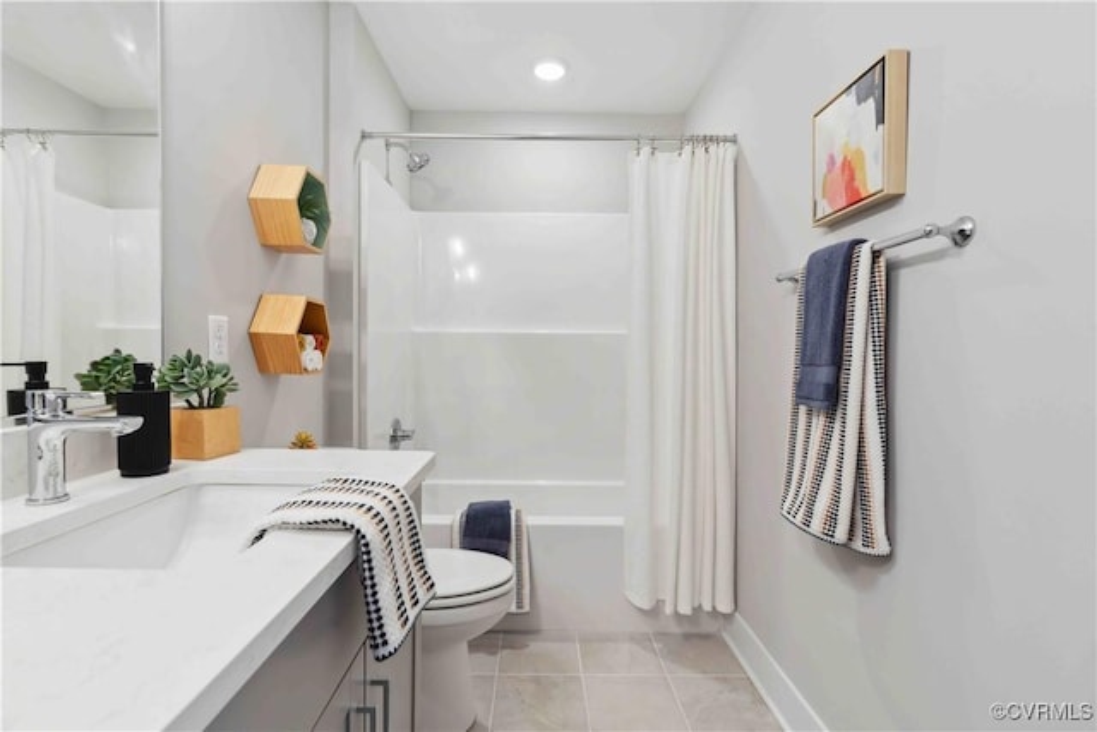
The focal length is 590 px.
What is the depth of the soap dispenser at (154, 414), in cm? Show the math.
Edge pixels: (140, 362), (145, 477)
Actual span ≈ 20.3 cm
Span in pixels = √((145 − 140)² + (477 − 362)²) = 115 px
Distance = focal length × actual span ÷ span in pixels = 590 × 20.3 ÷ 115 = 104.1 cm
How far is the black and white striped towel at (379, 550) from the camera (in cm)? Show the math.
Edge pixels: (266, 514), (407, 638)
Actual span ≈ 24.7 cm
Span in pixels = √((407 − 266)² + (638 − 514)²) = 188 px
Distance = focal length × actual span ÷ span in pixels = 590 × 24.7 ÷ 188 = 77.5 cm
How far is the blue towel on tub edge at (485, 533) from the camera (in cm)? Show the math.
Edge pixels: (507, 500), (507, 559)
Actual span ≈ 23.5 cm
Span in pixels = 559 − 500 = 59 px
Distance = focal length × actual span ÷ span in pixels = 590 × 23.5 ÷ 59 = 235.0 cm
